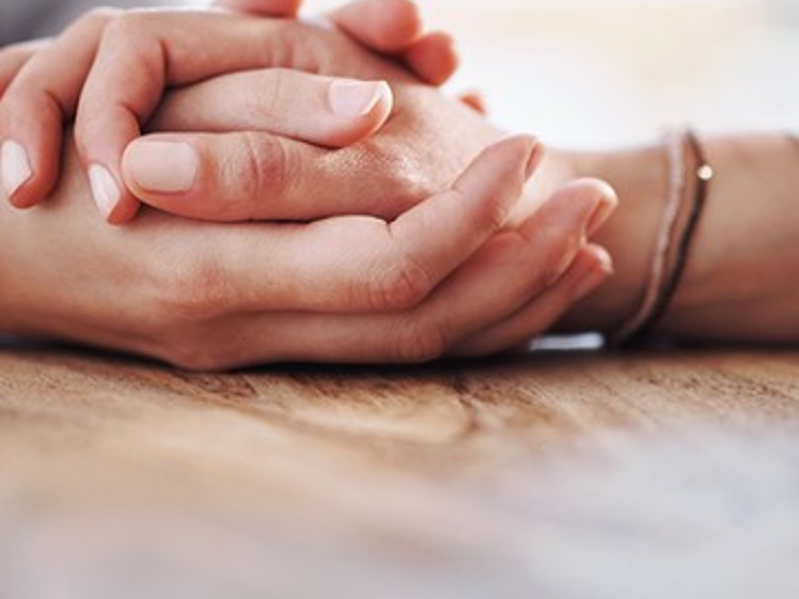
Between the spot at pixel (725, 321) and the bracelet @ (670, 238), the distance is 1.0 inches.
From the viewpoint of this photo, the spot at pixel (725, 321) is 21.8 inches away.
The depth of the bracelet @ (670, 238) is 21.8 inches.
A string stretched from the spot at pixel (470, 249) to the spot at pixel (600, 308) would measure 2.8 inches.
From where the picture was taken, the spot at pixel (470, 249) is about 19.4 inches away.
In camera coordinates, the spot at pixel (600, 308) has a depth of 21.7 inches.
